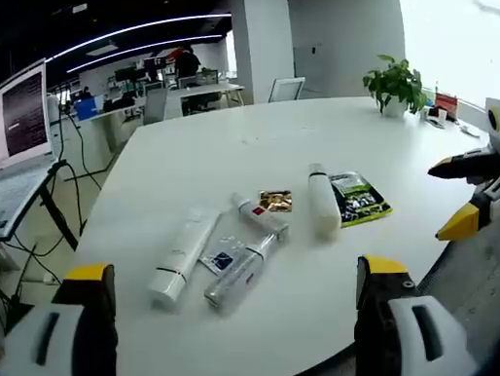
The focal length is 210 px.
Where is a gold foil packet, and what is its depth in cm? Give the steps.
Pixel: (275, 201)
Endpoints: (259, 201), (291, 201)
Size in pixels = 291 - 259 = 32 px
Physical size: about 6.0 cm
Depth = focal length * physical size / size in pixels = 210 * 6.0 / 32 = 39.4 cm
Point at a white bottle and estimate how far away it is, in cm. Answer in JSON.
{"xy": [323, 206], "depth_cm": 28.4}
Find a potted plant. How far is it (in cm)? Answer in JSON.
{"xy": [395, 87], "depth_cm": 72.4}
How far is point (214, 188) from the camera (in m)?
0.43
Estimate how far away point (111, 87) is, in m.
4.86
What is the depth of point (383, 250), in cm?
22.3
